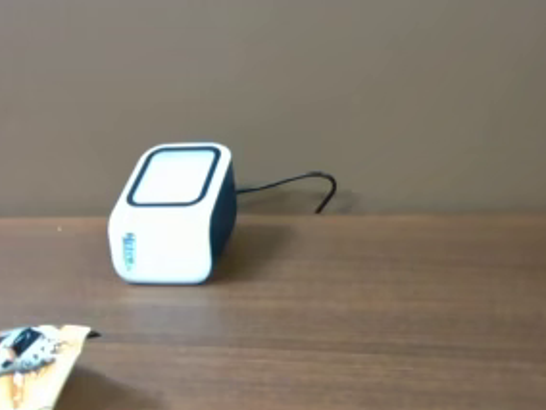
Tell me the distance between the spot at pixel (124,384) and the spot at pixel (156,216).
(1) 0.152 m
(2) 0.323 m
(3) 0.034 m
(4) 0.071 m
1
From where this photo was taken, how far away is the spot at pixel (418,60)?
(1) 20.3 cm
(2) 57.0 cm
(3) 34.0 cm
2
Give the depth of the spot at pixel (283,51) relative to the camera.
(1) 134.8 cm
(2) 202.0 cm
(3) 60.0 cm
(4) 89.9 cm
3
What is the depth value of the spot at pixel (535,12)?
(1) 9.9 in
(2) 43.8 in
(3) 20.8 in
3
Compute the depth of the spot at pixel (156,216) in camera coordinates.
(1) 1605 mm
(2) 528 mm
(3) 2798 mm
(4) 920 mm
2
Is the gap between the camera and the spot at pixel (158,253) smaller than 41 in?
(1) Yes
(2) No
1
